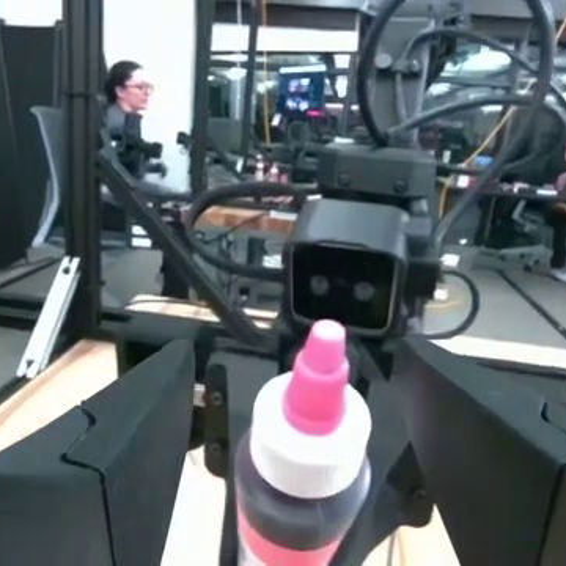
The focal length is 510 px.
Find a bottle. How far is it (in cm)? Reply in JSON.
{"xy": [302, 469], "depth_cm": 10.8}
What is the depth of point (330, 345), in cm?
10.6
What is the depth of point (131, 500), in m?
0.07
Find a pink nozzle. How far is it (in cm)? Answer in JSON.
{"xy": [319, 379], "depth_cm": 10.5}
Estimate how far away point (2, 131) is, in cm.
318.3
